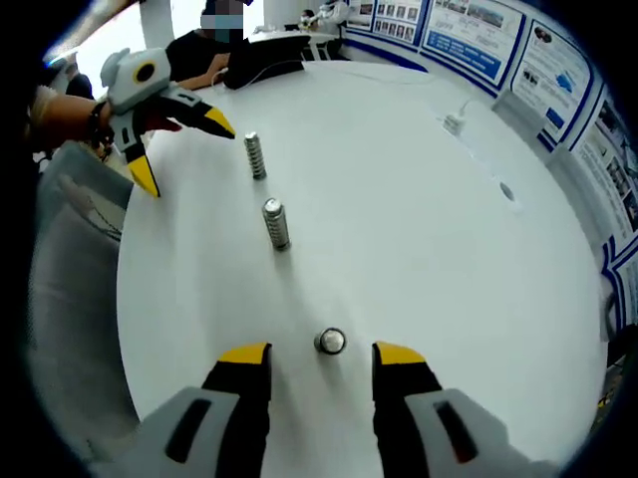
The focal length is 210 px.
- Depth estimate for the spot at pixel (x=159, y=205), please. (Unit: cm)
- It's about 20 centimetres away.
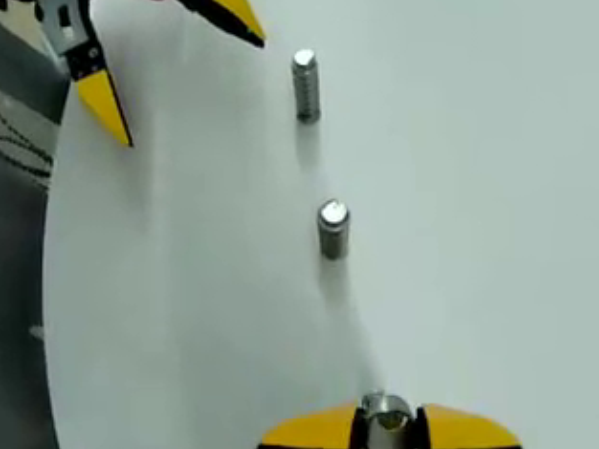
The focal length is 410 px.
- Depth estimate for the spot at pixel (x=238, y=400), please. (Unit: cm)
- It's about 21 centimetres away.
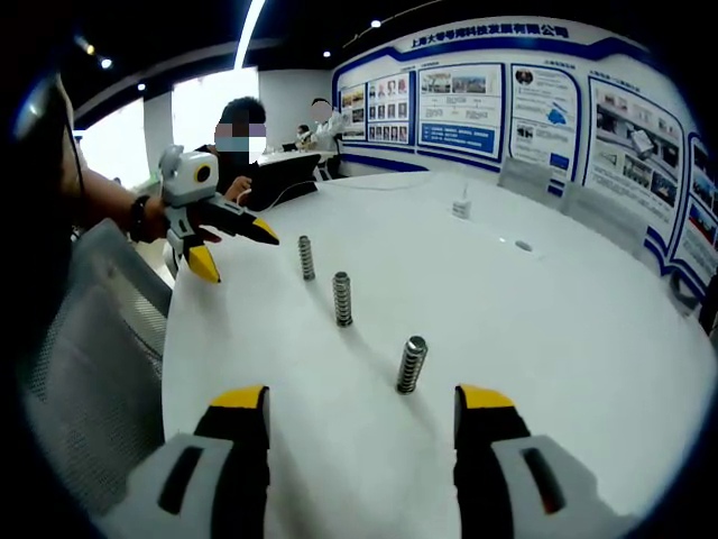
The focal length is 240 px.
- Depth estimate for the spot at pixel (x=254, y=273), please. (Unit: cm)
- It's about 32 centimetres away.
